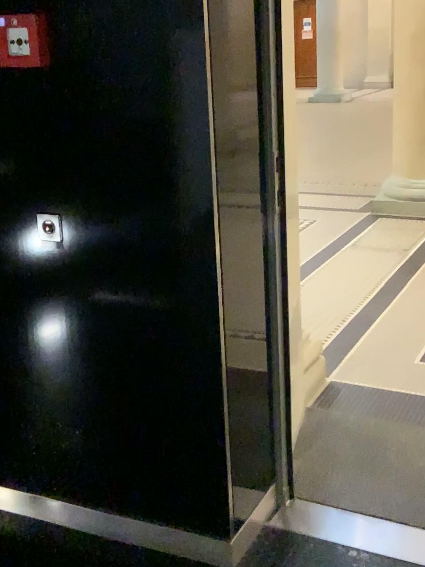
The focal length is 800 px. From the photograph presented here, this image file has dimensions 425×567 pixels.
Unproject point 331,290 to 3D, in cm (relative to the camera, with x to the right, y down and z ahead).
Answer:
(68, 4, 458)

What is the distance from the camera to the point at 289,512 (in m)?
2.51

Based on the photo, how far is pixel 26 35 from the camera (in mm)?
2043

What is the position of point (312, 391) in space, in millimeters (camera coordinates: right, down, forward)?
(412, 446, 3310)

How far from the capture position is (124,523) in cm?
244

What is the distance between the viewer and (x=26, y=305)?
2362 mm

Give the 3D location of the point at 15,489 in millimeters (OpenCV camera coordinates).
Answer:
(-631, 659, 2646)

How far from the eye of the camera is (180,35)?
1881mm

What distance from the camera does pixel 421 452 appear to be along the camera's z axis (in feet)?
9.27

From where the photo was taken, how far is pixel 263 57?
2.14 m

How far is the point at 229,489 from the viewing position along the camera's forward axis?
7.76ft

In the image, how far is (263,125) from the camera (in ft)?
7.24
